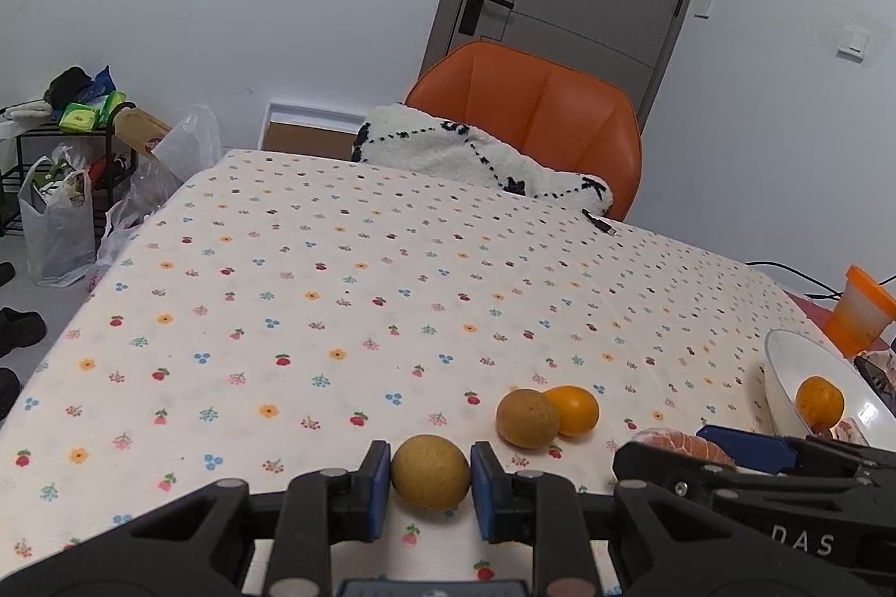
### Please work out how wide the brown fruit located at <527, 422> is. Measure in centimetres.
2.7 cm

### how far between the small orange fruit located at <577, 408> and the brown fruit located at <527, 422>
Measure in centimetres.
3.1 cm

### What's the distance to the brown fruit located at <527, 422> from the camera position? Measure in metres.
0.193 m

